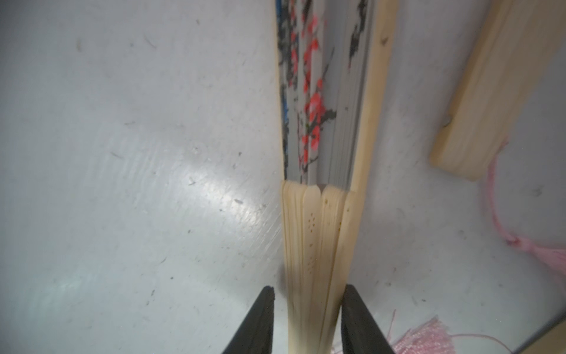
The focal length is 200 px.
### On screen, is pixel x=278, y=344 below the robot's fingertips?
yes

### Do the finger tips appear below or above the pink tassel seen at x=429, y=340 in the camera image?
above

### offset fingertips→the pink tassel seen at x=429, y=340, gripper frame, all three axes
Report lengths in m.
0.076 m right; 0.033 m down; 0.002 m back

